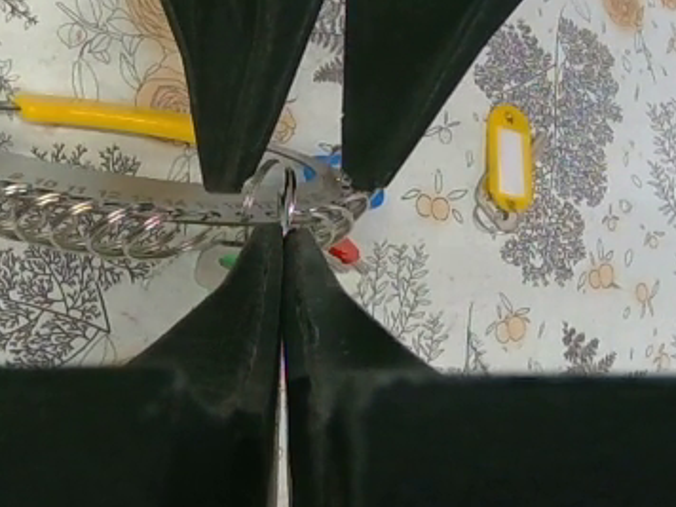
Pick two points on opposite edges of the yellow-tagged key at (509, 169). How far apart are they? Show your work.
True size: about 4.8 cm
Edge pixels: (509, 105), (509, 211)
Apparent size = 211 - 105 = 106 px
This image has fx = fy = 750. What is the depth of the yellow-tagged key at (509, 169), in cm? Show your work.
Distance = focal length * true size / apparent size = 750 * 4.8 / 106 = 34.0 cm
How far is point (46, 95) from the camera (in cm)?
24.3
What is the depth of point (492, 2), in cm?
14.0
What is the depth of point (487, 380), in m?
0.034
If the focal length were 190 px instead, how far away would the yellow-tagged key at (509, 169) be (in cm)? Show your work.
Distance = focal length * true size / apparent size = 190 * 4.8 / 106 = 8.6 cm
